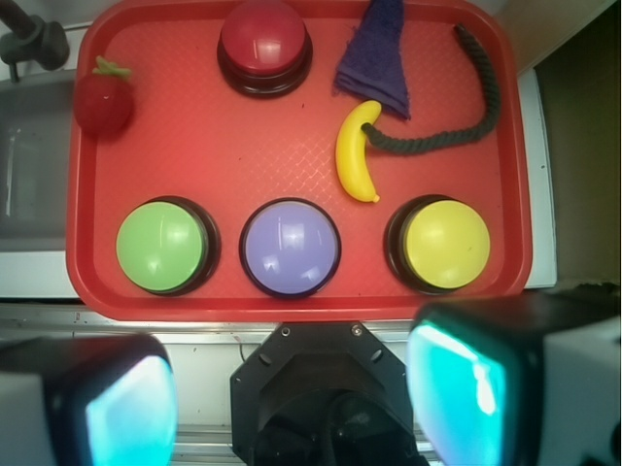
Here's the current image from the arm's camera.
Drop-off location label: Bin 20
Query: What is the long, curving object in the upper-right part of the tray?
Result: A dark grey rope
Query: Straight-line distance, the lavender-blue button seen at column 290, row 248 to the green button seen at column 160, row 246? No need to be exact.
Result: 10 cm
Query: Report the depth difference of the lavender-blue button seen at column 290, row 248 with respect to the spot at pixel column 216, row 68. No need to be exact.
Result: -5 cm
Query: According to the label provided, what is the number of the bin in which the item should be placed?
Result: Bin 20
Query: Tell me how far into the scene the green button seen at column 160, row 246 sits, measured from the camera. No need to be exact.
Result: 25 cm
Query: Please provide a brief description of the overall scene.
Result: A red tray holds four round buttons in red, green, lavender and yellow, along with a toy banana, a dark rope, a purple cloth and a red fruit-like object with a green top. The tray rests beside a sink, and parts of a gripper are visible along the bottom of the view.
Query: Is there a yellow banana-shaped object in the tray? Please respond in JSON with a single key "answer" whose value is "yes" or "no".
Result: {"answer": "yes"}
